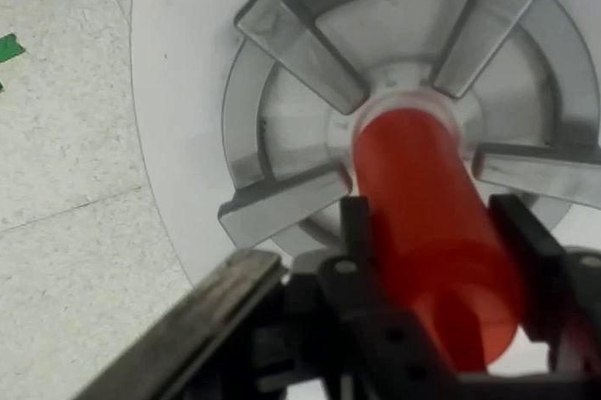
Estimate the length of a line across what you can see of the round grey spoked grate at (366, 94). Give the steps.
Real span ~ 12.6 cm
Endpoints: (223, 110), (593, 69)
Apparent span = sqrt((593 - 223)**2 + (110 - 69)**2) = 372 px
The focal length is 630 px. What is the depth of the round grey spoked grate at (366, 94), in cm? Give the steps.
Depth = focal length * real span / apparent span = 630 * 12.6 / 372 = 21.3 cm
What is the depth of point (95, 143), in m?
0.757
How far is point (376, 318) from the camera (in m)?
0.105
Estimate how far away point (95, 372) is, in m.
0.915
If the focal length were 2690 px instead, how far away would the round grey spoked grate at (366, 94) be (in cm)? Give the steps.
Depth = focal length * real span / apparent span = 2690 * 12.6 / 372 = 91.1 cm
